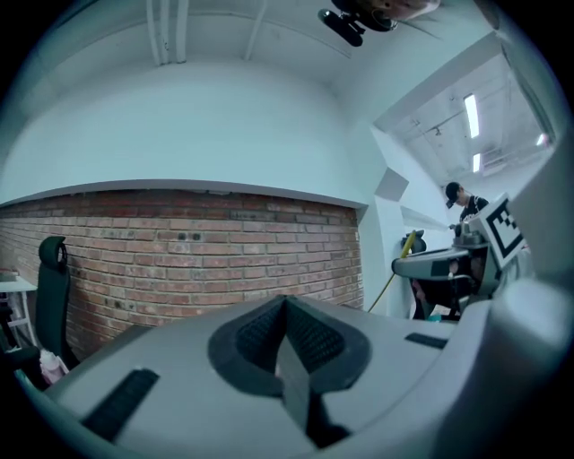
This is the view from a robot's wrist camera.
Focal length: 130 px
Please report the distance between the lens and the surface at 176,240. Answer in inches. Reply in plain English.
The surface at 176,240 lies at roughly 21 in from the camera.
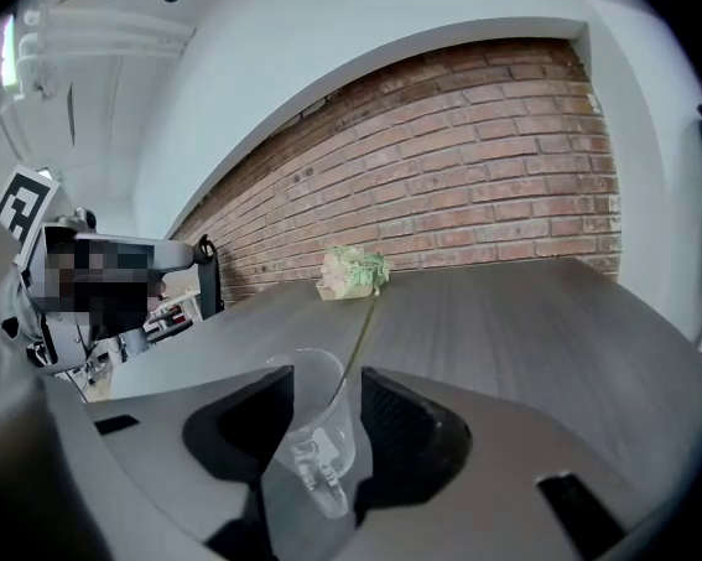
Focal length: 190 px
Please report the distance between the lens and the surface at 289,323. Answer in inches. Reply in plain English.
The surface at 289,323 lies at roughly 17 in from the camera.
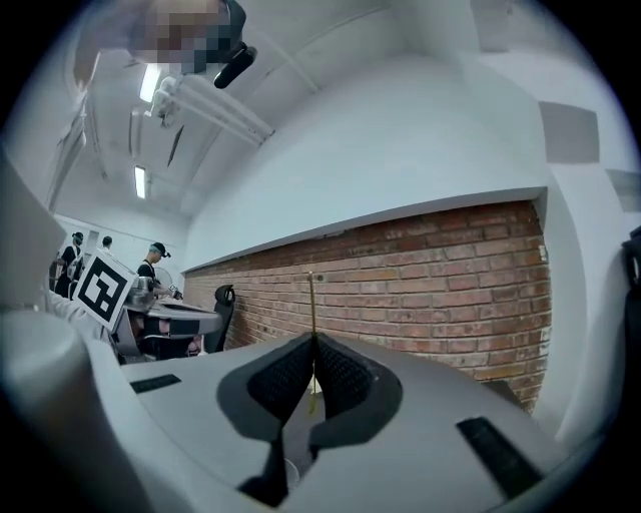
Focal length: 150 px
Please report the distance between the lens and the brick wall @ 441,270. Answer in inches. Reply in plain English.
The brick wall @ 441,270 lies at roughly 19 in from the camera.
